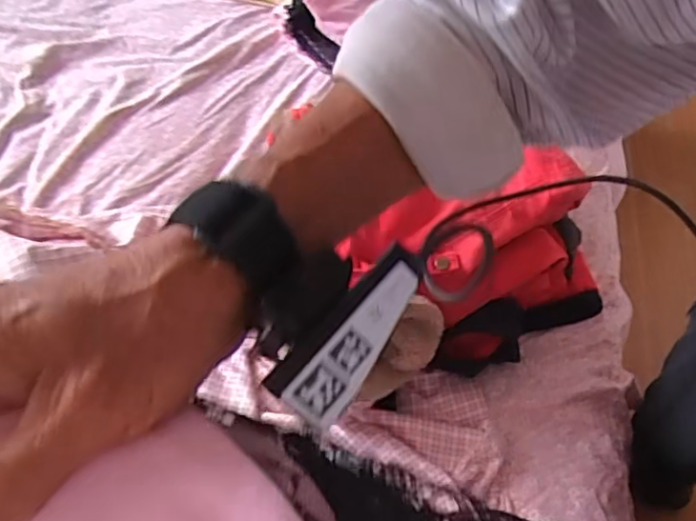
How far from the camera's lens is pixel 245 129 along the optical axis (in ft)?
3.26

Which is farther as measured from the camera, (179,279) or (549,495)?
(549,495)

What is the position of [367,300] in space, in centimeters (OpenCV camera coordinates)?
(0.8, 1.4, 22.6)

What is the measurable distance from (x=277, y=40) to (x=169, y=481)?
3.232ft

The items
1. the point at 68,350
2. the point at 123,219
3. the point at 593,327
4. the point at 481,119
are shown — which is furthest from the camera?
the point at 123,219

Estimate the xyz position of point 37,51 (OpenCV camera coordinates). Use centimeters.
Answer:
(-48.2, -32.9, 107.0)

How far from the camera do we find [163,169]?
0.93 metres

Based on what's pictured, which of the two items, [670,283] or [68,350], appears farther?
[670,283]

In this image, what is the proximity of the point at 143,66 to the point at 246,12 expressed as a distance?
0.666ft

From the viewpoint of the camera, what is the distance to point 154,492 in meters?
0.20

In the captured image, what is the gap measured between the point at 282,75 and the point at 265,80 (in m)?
0.03

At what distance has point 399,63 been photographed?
0.26m

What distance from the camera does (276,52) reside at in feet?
3.54

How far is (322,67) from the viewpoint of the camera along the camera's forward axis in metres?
1.03

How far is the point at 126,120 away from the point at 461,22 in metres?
0.82

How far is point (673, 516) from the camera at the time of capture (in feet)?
3.57

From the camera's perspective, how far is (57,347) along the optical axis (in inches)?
7.91

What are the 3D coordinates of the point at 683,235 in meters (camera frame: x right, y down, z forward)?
(0.784, -0.058, 1.402)

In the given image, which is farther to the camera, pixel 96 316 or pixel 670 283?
pixel 670 283

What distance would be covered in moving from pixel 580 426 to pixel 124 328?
0.62m

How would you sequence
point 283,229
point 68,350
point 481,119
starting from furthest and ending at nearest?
point 481,119 > point 283,229 > point 68,350

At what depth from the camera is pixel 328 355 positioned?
0.22 meters
